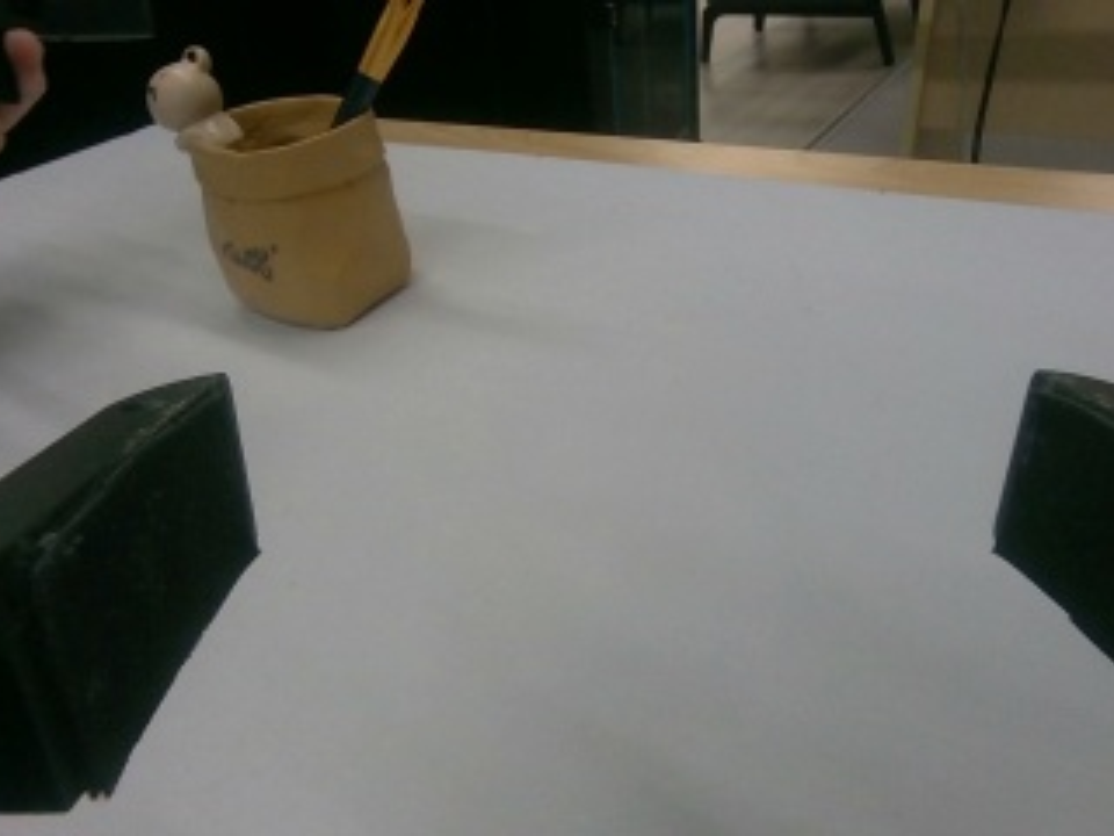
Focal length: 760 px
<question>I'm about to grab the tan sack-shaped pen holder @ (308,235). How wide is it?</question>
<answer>~0.078 m</answer>
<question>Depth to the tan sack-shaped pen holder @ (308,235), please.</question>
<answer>~0.294 m</answer>
